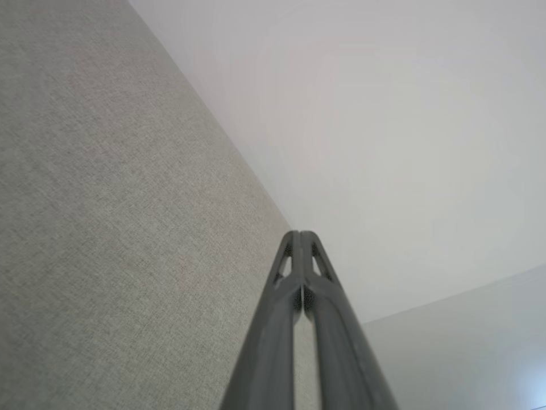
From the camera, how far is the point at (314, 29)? About 19.9 inches.
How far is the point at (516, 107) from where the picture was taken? About 20.0 inches.
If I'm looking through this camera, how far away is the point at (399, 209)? That's 26.6 inches.
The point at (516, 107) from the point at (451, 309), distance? Close to 23.8 inches.
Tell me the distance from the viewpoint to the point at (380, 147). Estimated at 23.7 inches.
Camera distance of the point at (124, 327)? About 7.4 inches.
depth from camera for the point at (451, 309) 32.1 inches or so.
